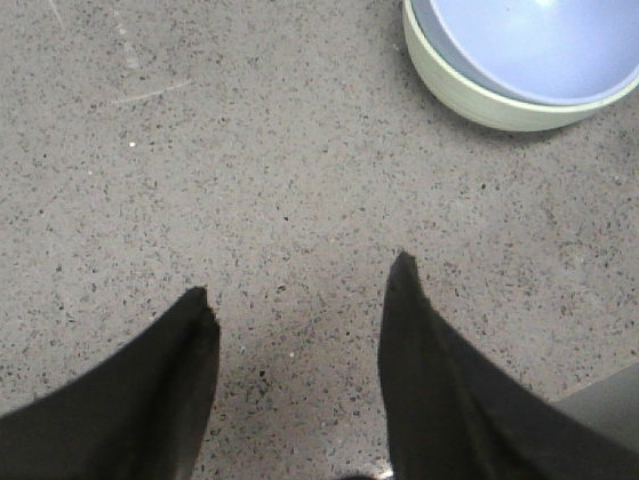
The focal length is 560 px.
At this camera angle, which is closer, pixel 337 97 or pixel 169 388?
pixel 169 388

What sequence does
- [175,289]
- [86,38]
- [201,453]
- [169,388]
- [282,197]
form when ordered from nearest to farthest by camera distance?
[169,388] → [201,453] → [175,289] → [282,197] → [86,38]

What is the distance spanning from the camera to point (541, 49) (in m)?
0.345

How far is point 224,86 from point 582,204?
0.211 m

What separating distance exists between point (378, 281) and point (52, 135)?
0.191 m

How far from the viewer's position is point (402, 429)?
104mm

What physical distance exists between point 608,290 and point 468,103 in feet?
0.396

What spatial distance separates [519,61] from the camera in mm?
342

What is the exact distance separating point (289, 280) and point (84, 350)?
100mm

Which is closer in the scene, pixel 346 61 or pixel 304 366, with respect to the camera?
pixel 304 366

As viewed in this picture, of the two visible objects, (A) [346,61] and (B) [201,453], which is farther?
(A) [346,61]

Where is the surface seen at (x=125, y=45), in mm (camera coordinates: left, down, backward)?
(114, -115, -325)

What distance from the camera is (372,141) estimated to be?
0.317 meters

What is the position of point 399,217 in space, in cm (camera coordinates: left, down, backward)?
(-4.3, -1.2, -30.1)

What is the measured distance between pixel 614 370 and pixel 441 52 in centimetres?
17.5

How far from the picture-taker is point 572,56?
13.05 inches

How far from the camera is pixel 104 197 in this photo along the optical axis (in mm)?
291

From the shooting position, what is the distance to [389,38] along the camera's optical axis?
34.4 cm

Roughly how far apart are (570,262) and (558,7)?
0.154m

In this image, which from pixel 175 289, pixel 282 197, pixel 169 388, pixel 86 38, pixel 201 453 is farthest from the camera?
pixel 86 38

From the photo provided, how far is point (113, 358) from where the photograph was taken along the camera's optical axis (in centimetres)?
8.3

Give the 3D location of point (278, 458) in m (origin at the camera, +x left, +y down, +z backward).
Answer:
(0.018, 0.096, -0.255)

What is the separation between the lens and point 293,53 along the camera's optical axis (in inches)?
13.16
